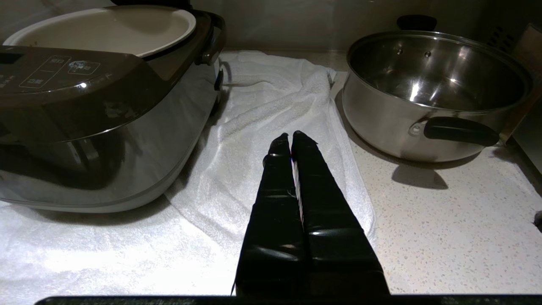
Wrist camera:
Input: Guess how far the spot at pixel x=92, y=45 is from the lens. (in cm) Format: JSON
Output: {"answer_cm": 42.6}
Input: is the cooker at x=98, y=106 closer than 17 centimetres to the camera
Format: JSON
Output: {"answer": false}
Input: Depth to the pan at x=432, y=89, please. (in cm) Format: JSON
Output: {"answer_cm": 48.9}
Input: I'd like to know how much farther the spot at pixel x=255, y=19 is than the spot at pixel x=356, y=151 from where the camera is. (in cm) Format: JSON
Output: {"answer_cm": 16.1}
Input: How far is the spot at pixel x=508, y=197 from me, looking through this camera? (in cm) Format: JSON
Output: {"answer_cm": 37.4}
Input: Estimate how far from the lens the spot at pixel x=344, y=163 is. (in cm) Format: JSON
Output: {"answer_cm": 40.8}
